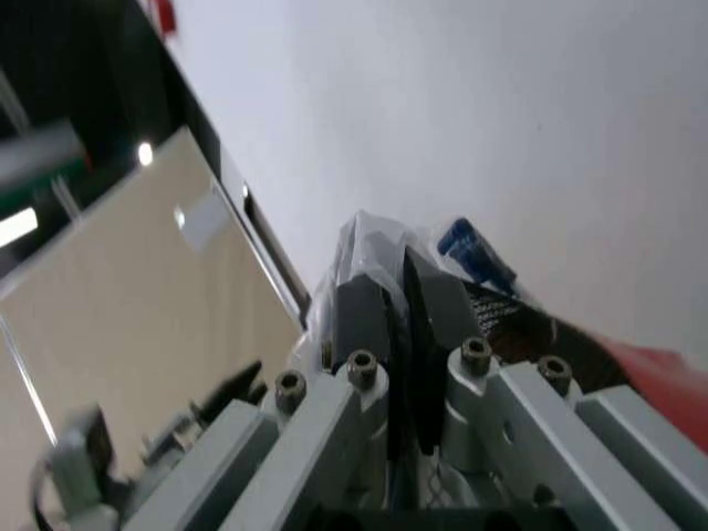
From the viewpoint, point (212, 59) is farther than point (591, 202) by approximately 555 mm.
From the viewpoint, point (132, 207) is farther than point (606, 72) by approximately 1939 mm.
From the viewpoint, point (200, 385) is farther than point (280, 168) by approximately 1211 mm.
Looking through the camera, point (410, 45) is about 454 mm away.
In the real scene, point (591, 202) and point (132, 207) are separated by 2494 mm, point to point.
